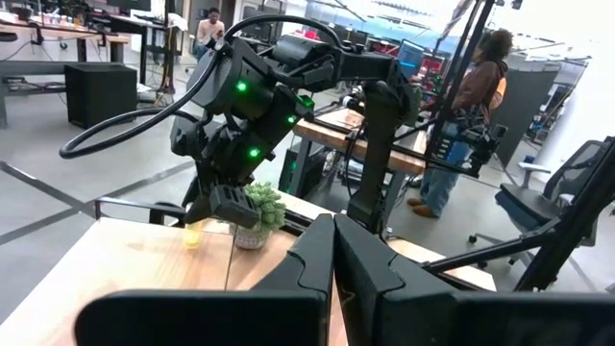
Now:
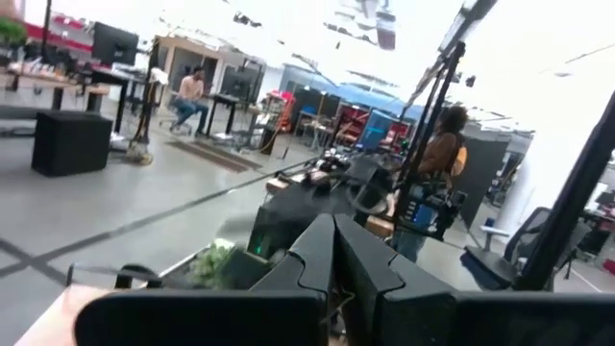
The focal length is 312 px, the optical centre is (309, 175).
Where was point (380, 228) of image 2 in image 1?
[411, 165]
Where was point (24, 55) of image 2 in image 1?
[42, 6]
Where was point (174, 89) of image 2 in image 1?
[194, 35]
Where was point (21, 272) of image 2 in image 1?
[73, 216]
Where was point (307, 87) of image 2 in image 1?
[331, 24]
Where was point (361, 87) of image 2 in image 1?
[391, 20]
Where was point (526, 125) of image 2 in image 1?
[579, 51]
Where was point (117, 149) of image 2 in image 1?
[145, 100]
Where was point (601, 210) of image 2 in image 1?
out of view
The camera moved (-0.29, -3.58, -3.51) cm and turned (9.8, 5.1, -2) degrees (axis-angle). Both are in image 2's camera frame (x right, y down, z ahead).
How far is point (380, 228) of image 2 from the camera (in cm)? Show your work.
Same point in image 1: (411, 165)
Lens distortion: small
Corrected for the turn = (411, 165) rotated by (-9.8, -5.1, 2) degrees = (381, 221)
Shift in y = 221 - 228 = -7 px, too small to triangulate
Depth ≈ 163.5 cm
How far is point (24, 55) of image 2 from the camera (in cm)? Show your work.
Same point in image 1: (42, 6)
Lens distortion: small
Corrected for the turn = (42, 6) rotated by (-9.8, -5.1, 2) degrees = (20, 50)
Shift in y = 50 - 55 = -5 px, too small to triangulate
Depth ≈ 286.7 cm
